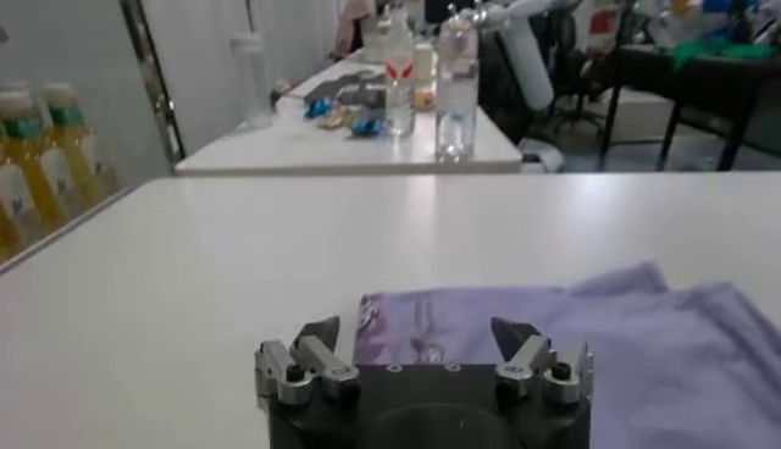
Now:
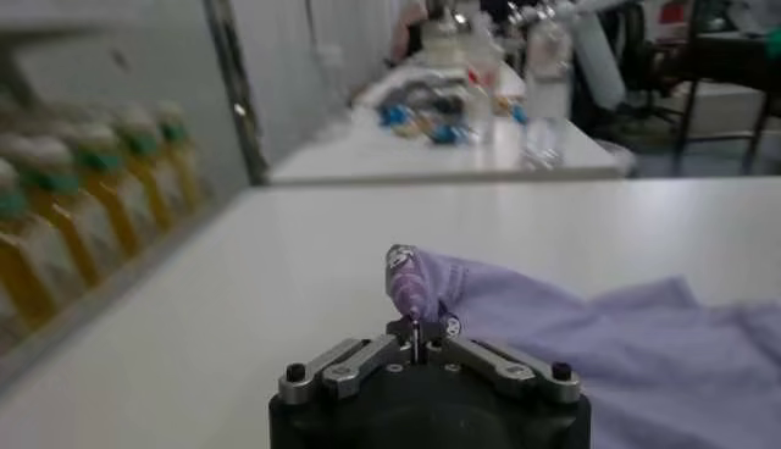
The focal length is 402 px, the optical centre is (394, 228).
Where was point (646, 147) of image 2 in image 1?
[575, 148]
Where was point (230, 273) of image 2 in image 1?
[111, 264]
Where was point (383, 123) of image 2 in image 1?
[307, 115]
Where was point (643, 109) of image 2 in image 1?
[574, 112]
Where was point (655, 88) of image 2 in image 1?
[586, 93]
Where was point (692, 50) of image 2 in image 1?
[614, 59]
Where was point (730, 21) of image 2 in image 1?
[649, 35]
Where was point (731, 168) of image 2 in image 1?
[648, 169]
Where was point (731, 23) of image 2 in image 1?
[650, 37]
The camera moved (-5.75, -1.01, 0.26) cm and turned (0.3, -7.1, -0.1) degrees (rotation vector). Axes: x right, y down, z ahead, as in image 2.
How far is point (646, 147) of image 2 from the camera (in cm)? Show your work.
In image 1: (575, 148)
Lens distortion: small
Without the rotation = (575, 148) rotated by (-0.3, 7.1, 0.1) degrees = (639, 145)
Disparity in x = 639 - 646 = -7 px, too small to triangulate
Depth ≈ 296.4 cm
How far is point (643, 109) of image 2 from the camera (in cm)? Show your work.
In image 1: (574, 112)
Lens distortion: small
Without the rotation = (574, 112) rotated by (-0.3, 7.1, 0.1) degrees = (638, 107)
Disparity in x = 638 - 643 = -5 px, too small to triangulate
Depth ≈ 333.3 cm
